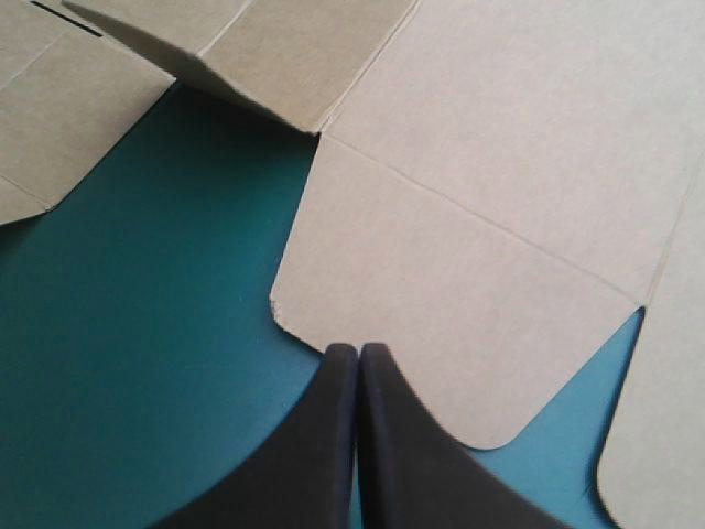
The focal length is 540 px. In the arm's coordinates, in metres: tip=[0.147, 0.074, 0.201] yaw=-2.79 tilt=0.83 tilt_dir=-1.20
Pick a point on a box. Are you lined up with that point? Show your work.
Box: pixel (495, 165)
Going straight down, the gripper lands at: (356, 445)
Offset right in the image ≈ 0.073 m
Offset up in the image ≈ 0.140 m
Image right, in the arm's axes = (cos(yaw), sin(yaw)) = (cos(-2.79), sin(-2.79)) = (-0.939, -0.344)
Image up, in the arm's axes = (-sin(yaw), cos(yaw)) = (0.344, -0.939)
Move = offset right · image right + offset up · image up = 0.073 · (-0.939, -0.344) + 0.140 · (0.344, -0.939) = (-0.020, -0.157) m
Goal = tip + move = (0.147, 0.074) + (-0.020, -0.157) = (0.127, -0.083) m
Distance to move = √((-0.020)² + (-0.157)²) = 0.158 m
Lined up (within 0.02 m)? 0.158 ≥ 0.02, so no
